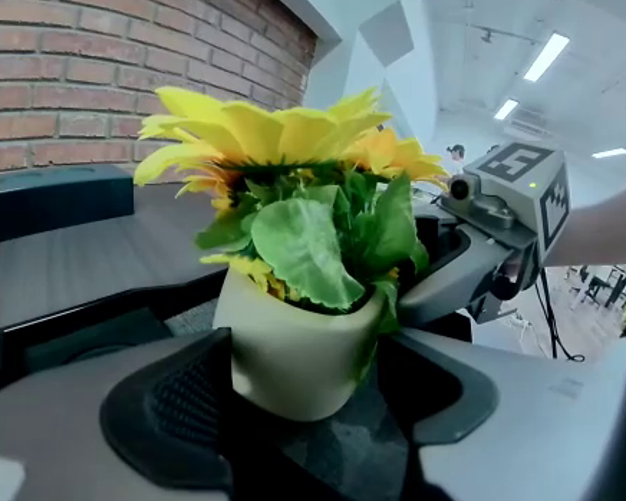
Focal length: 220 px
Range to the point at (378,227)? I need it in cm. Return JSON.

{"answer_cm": 9.0}

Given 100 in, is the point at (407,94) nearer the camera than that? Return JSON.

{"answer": true}

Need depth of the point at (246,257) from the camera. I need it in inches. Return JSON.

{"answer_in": 3.2}

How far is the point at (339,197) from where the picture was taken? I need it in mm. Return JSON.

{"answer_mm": 87}

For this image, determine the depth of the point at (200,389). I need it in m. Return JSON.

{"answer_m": 0.065}

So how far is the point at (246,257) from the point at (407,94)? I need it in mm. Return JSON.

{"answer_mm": 2254}

